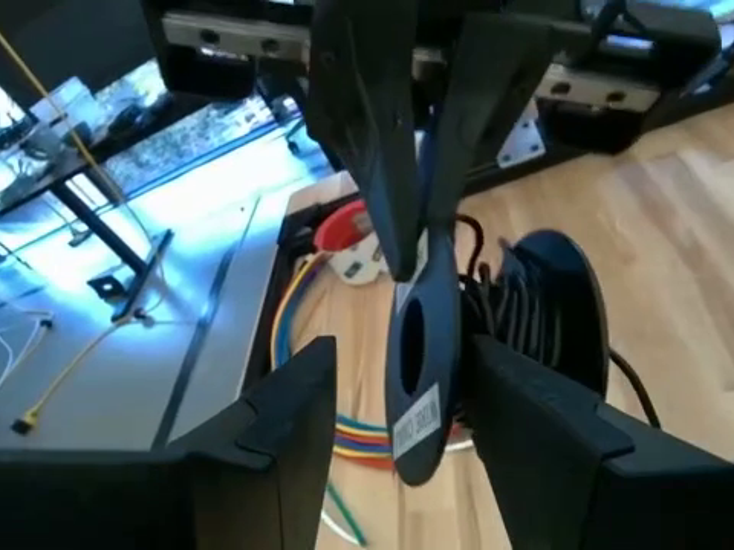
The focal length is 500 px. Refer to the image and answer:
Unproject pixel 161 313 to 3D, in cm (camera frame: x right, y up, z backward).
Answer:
(-102.8, -19.4, -241.8)

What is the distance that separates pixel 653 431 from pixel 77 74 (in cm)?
368.5

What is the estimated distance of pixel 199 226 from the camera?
297.7cm

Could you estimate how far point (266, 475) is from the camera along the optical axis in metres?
0.05

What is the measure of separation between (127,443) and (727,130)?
1.99 meters

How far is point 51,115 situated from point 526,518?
270.9 cm

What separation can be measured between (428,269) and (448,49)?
7.9cm

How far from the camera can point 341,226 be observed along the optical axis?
56.2cm

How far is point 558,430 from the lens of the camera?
0.215ft

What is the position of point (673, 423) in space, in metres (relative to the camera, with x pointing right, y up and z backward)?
(0.191, -0.093, -0.313)

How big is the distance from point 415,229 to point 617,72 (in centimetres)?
10.7

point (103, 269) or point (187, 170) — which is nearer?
point (103, 269)

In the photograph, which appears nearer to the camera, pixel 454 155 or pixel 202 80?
pixel 454 155

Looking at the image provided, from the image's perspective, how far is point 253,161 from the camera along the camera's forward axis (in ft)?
11.15

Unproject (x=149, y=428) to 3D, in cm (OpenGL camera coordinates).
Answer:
(-83.1, -58.5, -183.3)

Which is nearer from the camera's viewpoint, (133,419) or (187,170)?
(133,419)

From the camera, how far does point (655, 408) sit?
1.061ft

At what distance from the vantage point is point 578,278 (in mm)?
119

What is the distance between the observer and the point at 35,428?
2.18 meters

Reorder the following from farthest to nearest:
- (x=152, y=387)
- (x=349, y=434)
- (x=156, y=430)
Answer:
1. (x=152, y=387)
2. (x=156, y=430)
3. (x=349, y=434)

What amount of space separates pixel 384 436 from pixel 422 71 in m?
0.29

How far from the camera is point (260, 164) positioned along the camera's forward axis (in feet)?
10.78

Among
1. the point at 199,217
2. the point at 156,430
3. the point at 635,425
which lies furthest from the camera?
the point at 199,217
